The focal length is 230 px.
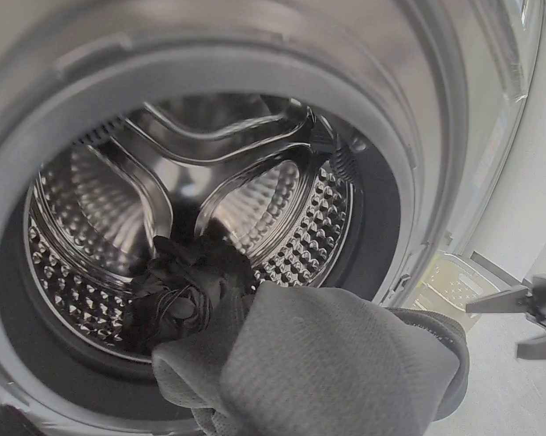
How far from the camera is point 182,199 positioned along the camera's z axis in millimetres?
363

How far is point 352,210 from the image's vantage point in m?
0.24

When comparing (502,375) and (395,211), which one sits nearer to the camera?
(395,211)

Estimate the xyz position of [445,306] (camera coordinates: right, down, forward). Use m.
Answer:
(0.404, 0.215, 0.425)

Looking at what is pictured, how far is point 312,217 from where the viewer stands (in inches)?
18.47

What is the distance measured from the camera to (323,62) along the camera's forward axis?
0.08 meters

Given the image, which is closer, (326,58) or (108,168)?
(326,58)

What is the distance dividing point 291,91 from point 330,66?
0.02 meters

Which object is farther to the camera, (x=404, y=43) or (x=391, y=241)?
(x=391, y=241)

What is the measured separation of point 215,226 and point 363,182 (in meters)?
0.31

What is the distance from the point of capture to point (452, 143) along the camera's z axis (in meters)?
0.15

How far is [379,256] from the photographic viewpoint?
204 millimetres

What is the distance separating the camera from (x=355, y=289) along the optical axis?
0.779ft

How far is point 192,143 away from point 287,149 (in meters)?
0.18

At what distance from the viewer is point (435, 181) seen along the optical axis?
0.553ft

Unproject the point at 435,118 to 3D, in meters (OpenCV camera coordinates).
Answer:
(0.112, -0.073, 0.128)

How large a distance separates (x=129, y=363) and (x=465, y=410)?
923mm
